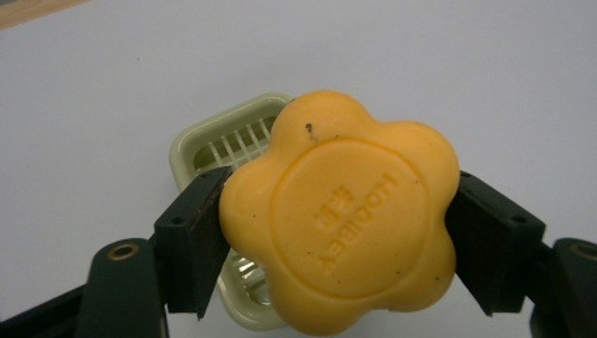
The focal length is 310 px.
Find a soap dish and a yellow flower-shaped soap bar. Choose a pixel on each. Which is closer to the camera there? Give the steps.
Soap dish: at (227, 140), depth: about 19.3 cm
Yellow flower-shaped soap bar: at (334, 204), depth: about 7.0 cm
Comparison: 7.0 < 19.3
Answer: yellow flower-shaped soap bar
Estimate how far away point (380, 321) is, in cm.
16.6
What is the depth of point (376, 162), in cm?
6.9
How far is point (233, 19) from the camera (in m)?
0.259
